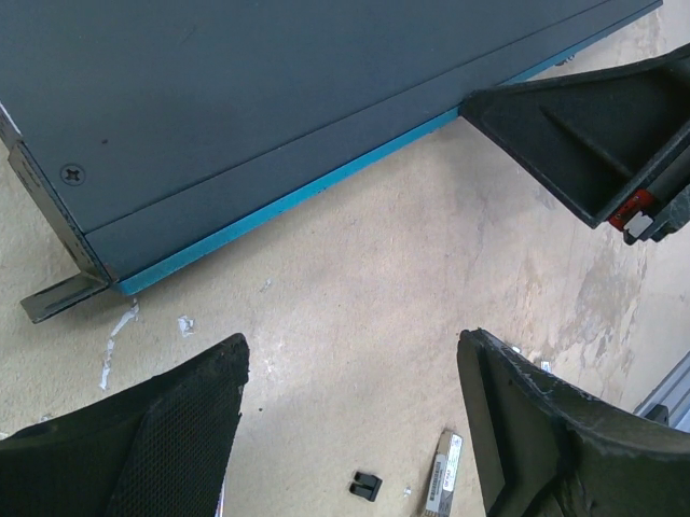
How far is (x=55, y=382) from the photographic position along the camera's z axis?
163 millimetres

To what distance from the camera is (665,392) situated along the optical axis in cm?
49.9

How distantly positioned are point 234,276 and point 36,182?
0.083m

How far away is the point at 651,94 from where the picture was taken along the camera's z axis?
0.550ft

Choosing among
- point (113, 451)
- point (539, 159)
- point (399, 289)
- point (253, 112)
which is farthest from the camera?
point (399, 289)

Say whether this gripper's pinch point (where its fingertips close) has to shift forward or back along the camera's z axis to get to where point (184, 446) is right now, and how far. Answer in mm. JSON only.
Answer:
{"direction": "back", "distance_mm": 47}

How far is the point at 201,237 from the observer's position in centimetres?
14.5

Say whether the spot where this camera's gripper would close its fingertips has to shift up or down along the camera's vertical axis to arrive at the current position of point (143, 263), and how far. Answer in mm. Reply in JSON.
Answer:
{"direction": "up", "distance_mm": 24}

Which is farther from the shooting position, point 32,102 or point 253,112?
point 253,112

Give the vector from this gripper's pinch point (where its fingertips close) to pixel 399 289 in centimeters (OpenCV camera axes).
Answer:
(2.5, -0.9, 10.6)

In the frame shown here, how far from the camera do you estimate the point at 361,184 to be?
9.24 inches

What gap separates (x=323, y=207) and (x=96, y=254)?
112 millimetres

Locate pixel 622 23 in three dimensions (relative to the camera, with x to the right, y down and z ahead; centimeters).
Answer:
(19.4, -16.5, 30.6)

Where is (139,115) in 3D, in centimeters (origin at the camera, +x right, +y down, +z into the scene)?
(-5.7, -4.0, 13.4)

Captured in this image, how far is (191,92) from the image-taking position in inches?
5.58

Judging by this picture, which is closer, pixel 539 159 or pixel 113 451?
pixel 113 451

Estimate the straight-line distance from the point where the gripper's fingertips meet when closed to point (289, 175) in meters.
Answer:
0.061

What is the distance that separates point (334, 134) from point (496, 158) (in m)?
0.165

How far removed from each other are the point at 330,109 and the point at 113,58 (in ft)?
0.230

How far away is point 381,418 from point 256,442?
2.88 inches

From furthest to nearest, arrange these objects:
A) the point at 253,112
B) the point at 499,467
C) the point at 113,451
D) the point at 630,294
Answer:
the point at 630,294 → the point at 253,112 → the point at 499,467 → the point at 113,451

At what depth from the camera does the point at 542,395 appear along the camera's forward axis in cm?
9.4

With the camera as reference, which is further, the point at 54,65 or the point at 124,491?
the point at 54,65

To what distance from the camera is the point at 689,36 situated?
0.501 metres

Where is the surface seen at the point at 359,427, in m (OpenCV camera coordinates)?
(0.008, 0.088, 0.242)

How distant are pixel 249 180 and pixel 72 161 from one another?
4.9 cm

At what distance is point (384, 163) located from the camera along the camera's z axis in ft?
0.797
